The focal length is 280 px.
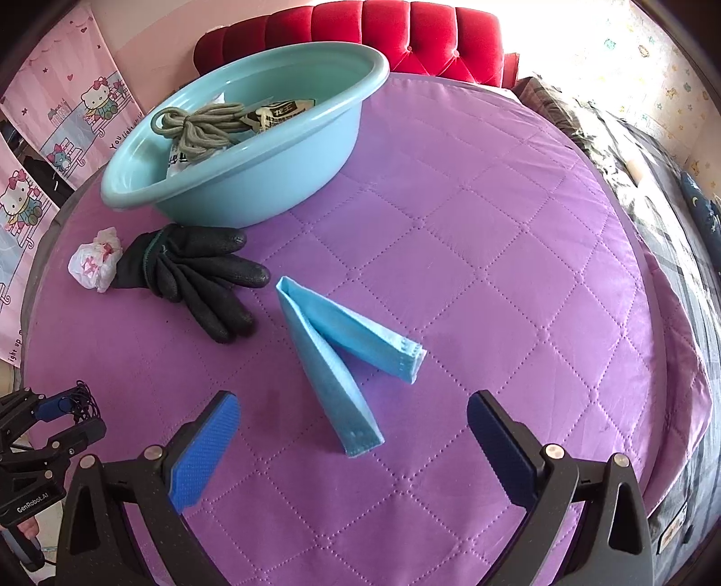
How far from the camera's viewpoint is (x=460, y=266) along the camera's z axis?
172mm

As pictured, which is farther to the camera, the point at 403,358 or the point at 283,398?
the point at 283,398

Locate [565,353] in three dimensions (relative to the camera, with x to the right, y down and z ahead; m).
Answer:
(0.134, 0.026, 0.139)

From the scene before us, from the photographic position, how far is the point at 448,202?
0.194 meters

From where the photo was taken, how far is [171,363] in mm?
176

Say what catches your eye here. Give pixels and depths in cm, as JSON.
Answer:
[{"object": "basin", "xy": [270, 180], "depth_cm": 15.6}, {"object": "gloves", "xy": [198, 275], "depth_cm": 17.0}, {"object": "folded blue face mask", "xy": [338, 360], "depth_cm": 13.1}]

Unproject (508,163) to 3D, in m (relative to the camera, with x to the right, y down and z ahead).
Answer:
(0.144, -0.141, 0.204)

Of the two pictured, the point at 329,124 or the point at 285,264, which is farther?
the point at 285,264

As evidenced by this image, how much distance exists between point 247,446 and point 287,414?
0.116ft

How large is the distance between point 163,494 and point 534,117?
450 mm

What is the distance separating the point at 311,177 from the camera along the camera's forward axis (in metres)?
0.182

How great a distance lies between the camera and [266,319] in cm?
17.9

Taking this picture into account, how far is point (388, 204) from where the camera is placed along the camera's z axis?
0.661 ft

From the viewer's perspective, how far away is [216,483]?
0.141 m

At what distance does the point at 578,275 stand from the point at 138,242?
0.351m

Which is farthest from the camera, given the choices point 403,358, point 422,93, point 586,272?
point 422,93

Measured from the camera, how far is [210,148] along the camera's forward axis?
174 millimetres

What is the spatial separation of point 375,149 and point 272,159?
132 millimetres
